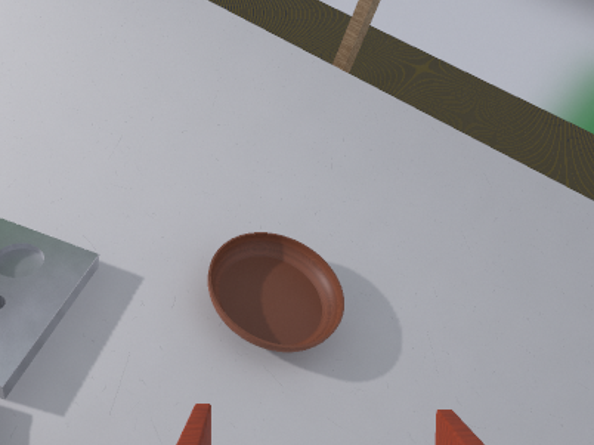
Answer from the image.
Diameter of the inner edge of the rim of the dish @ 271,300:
13.1 centimeters
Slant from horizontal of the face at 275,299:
0 degrees
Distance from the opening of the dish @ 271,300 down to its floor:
2.2 centimeters
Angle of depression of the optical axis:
40 degrees
